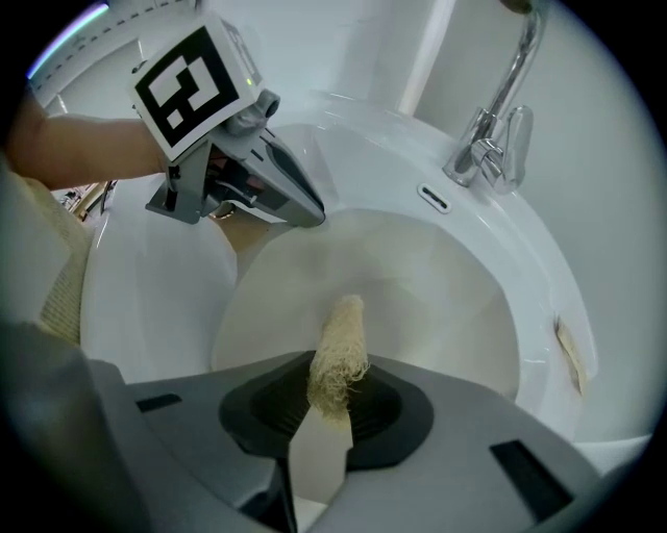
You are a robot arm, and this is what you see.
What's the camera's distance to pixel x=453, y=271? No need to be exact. Its depth is about 18 centimeters.
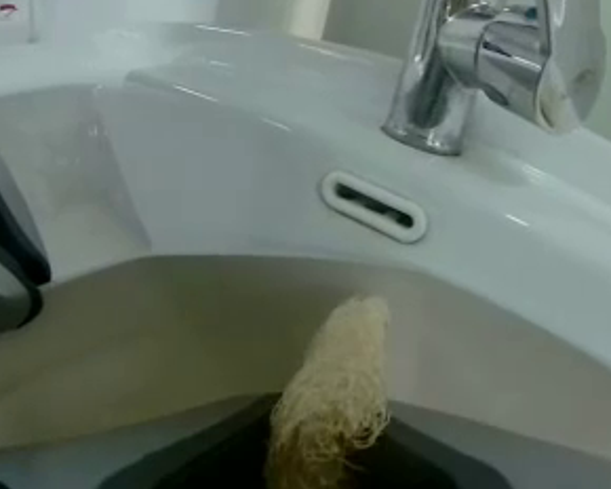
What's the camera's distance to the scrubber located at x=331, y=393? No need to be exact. Its depth is about 9 centimeters.
